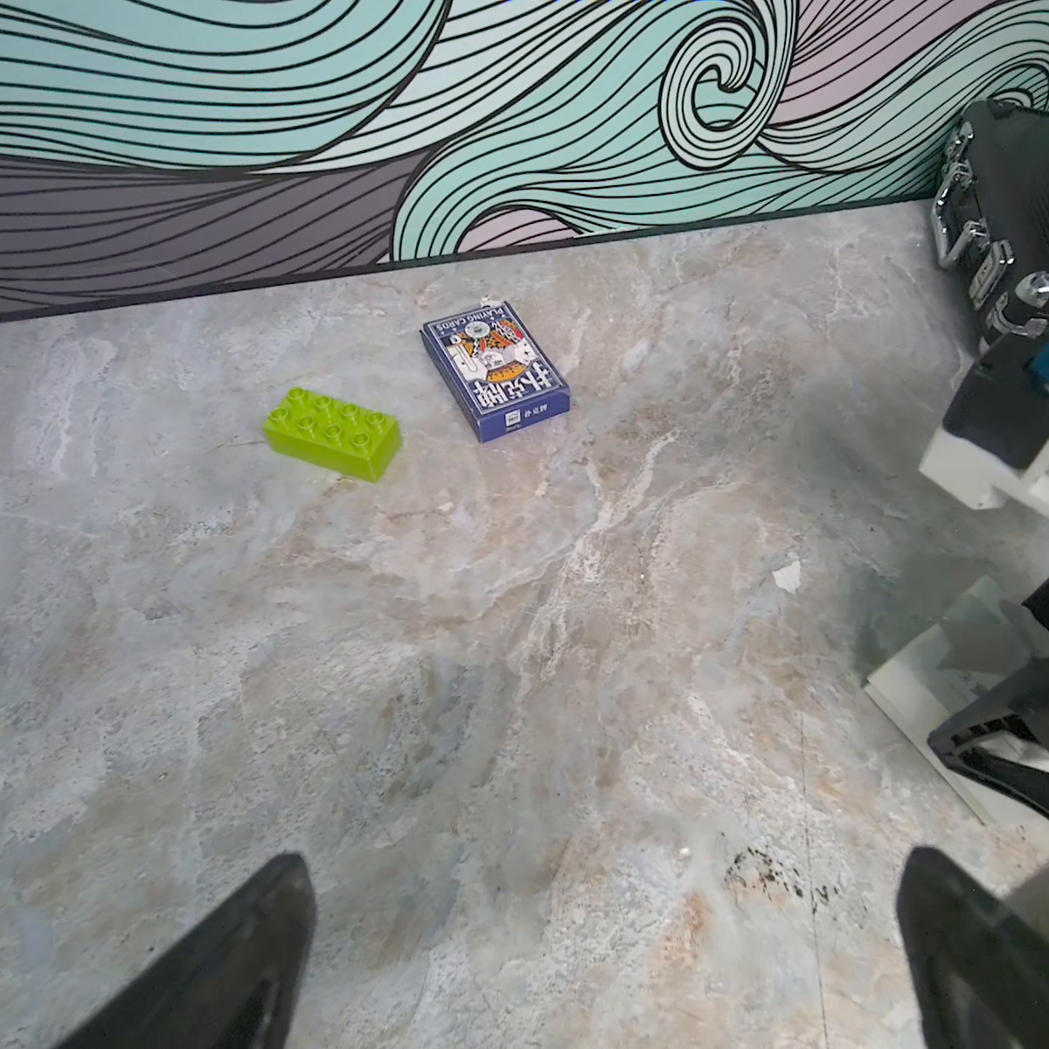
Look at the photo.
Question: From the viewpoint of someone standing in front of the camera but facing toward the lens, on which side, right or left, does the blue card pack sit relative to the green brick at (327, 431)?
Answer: left

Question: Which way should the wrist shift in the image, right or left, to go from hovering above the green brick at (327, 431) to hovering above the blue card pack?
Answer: right

